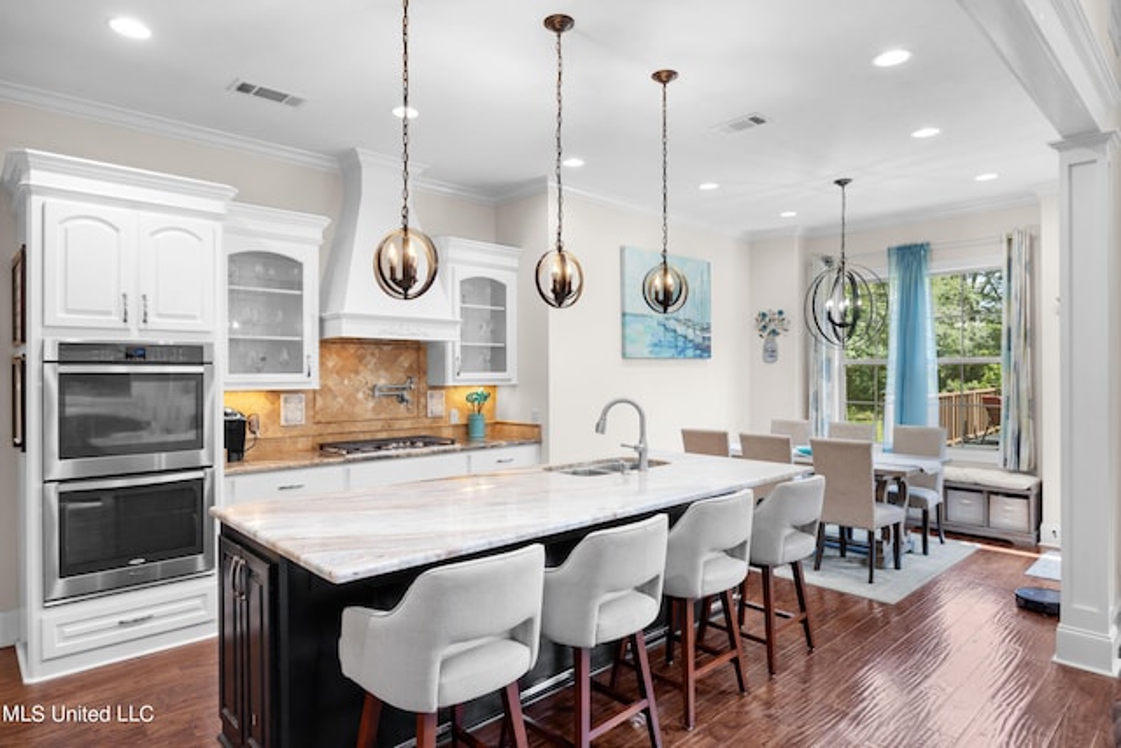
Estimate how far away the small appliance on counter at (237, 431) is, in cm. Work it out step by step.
Opposite edges: (234, 409), (234, 462)
Real span ≈ 31.7 cm
Apparent span = 462 - 409 = 53 px
Focal length ≈ 680 px
Depth = focal length * real span / apparent span = 680 * 31.7 / 53 = 406.7 cm
